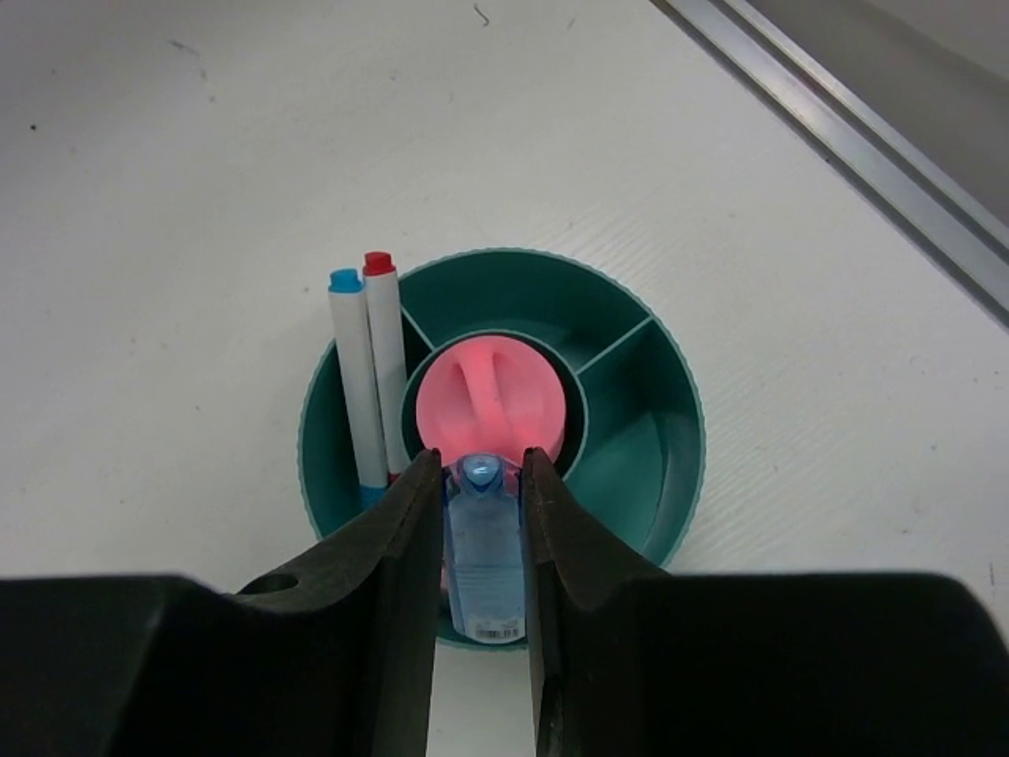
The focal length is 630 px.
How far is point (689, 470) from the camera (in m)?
0.23
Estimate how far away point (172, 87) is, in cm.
40.0
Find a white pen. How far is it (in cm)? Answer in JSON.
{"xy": [349, 306], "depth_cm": 22.7}
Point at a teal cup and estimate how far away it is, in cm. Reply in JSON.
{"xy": [628, 464], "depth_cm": 29.5}
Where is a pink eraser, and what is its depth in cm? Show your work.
Pixel: (489, 395)
Opposite edges: (417, 400), (563, 400)
Size in pixels = 563 - 417 = 146 px
Physical size ≈ 4.1 cm
Depth = focal length × physical size / size in pixels = 630 × 4.1 / 146 = 17.7 cm
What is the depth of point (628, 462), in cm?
29.5
